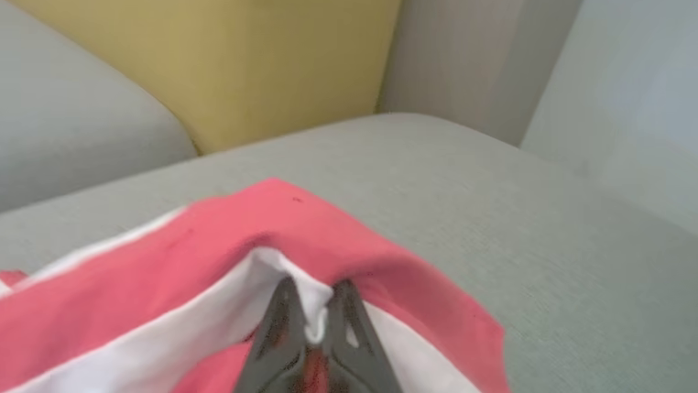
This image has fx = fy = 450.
Of the point at 572,366 and the point at 383,64, the one sitting further away is the point at 383,64.
The distance between the lens and the point at 566,137 is 86.8 centimetres.
Going straight from the point at 383,64 to the point at 594,144 covers 41.2 centimetres.
Measured from the camera, the point at 27,90 is 58.0 centimetres away.
The point at 474,30 is at a depth of 68.6 centimetres.
Relative to the camera, the point at 594,144 sits at a depth of 83.9 centimetres.
The point at 680,54 has a depth from the camera of 73.5 centimetres.
